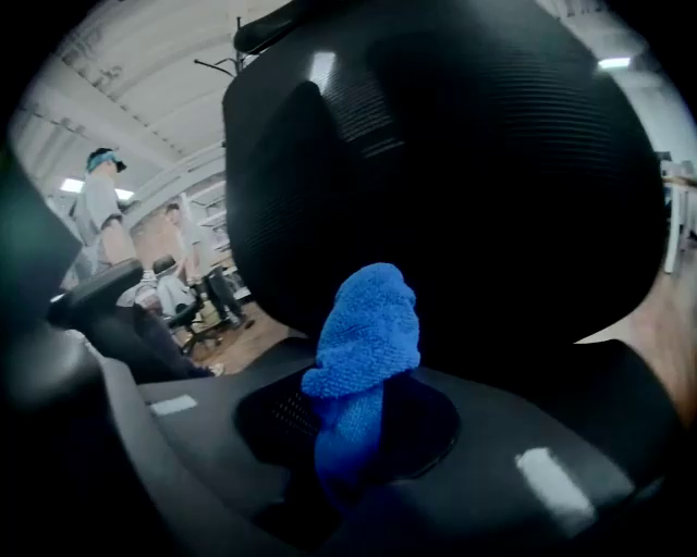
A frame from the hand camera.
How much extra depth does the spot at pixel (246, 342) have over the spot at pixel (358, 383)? ~121.5 cm
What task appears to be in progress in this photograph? Wiping down a chair
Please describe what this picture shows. A wide-angle view shows a bunched blue cloth in front of a large black chair, with people and other furniture in a bright room in the background.
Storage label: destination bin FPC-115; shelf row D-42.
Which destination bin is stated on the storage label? FPC-115
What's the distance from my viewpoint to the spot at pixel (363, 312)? ~8.0 cm
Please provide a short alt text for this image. A blue cloth in front of a black office chair in a bright workspace.
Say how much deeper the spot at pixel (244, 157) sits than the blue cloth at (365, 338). ~7.4 cm
